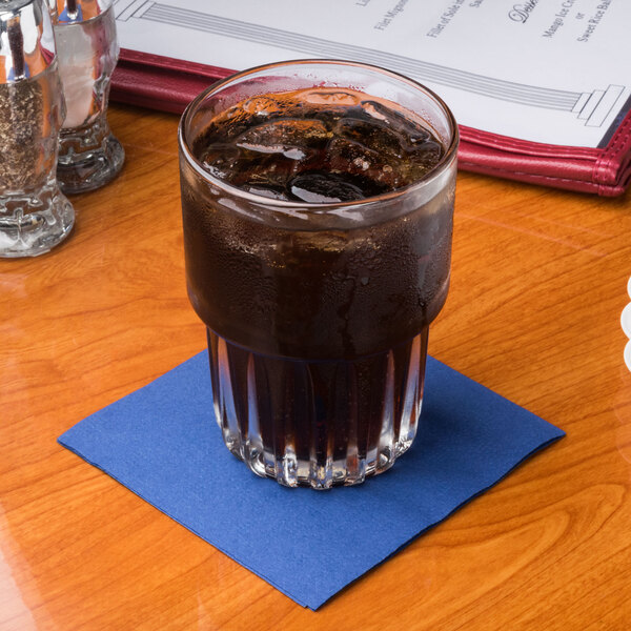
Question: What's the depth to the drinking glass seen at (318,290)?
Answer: 0.475 m

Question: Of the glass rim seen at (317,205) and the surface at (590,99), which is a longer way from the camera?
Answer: The surface at (590,99)

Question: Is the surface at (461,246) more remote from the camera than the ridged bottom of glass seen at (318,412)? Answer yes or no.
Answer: Yes

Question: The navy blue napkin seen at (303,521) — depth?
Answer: 0.514 m

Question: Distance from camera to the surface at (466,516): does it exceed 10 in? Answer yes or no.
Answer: Yes

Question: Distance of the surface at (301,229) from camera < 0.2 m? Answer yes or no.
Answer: No

